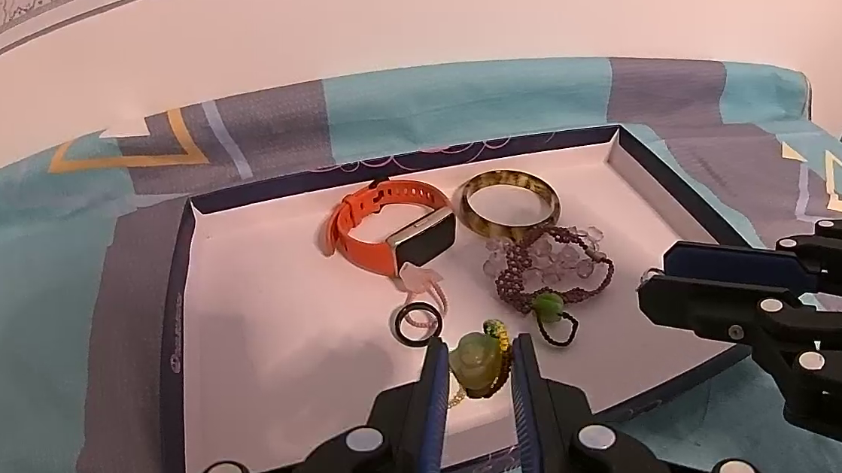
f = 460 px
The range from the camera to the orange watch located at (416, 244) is 9.2 inches.
